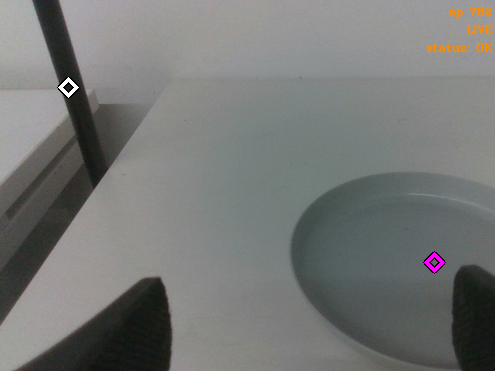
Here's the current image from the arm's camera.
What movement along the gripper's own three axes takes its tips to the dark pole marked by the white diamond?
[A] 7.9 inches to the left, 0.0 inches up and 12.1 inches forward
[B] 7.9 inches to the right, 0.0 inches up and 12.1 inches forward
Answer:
[A] 7.9 inches to the left, 0.0 inches up and 12.1 inches forward
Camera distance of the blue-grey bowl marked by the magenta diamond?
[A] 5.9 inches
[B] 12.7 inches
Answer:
[B] 12.7 inches
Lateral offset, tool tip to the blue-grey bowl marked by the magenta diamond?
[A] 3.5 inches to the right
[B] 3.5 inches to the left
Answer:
[A] 3.5 inches to the right
